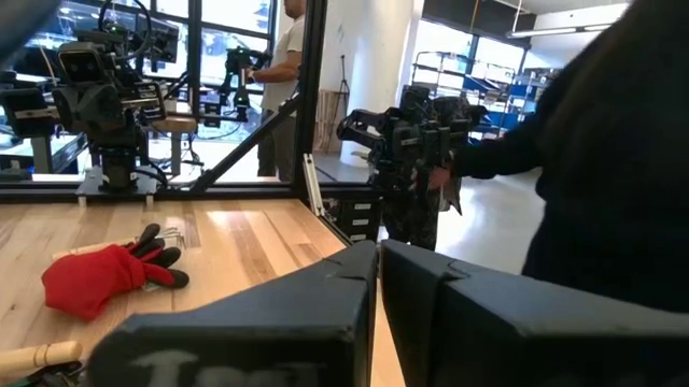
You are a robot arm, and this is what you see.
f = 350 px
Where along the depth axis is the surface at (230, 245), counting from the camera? 55.7 cm
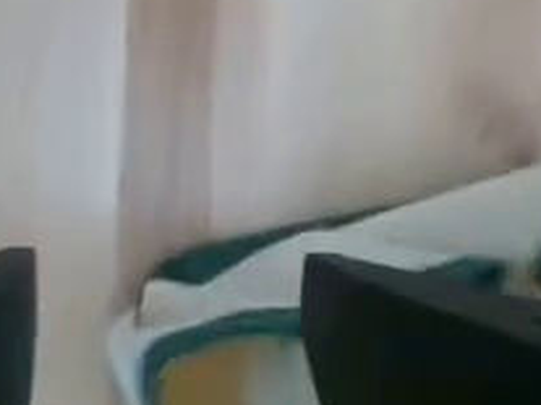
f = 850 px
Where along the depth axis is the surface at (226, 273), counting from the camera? 24.4 cm
